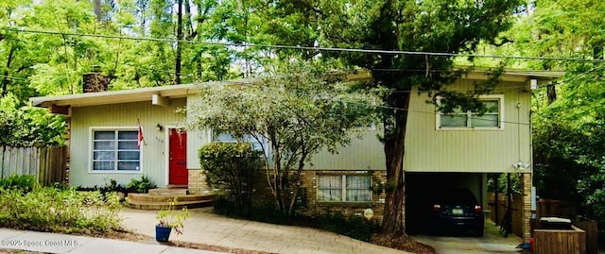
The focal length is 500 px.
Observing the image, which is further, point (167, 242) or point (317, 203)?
point (317, 203)

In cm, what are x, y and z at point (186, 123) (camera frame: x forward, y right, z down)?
(1242, -285, -9)

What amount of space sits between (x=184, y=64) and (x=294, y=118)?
45.1 feet

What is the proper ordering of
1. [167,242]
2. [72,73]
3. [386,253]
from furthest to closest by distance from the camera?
[72,73] > [386,253] > [167,242]

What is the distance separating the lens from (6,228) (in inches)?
368

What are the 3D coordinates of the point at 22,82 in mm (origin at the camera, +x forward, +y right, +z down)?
(23922, -13285, -2106)

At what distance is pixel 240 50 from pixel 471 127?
41.7 ft

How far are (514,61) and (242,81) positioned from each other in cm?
1373

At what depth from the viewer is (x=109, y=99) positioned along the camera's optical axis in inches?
621

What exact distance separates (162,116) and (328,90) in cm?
636

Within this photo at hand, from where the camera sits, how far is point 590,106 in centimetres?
1562

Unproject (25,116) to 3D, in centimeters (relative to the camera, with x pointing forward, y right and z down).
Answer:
(1864, -1025, -38)

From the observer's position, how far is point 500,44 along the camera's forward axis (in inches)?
840

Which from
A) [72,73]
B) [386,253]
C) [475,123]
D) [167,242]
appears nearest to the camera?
[167,242]

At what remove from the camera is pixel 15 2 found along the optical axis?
2059 cm

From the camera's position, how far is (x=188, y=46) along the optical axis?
2364 centimetres

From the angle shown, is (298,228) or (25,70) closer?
(298,228)

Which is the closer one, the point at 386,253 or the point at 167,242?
the point at 167,242

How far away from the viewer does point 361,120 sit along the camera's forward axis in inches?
481

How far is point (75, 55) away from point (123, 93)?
9274mm

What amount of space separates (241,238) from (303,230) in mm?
2253

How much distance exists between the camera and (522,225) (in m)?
14.5

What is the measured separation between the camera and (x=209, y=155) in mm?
13734
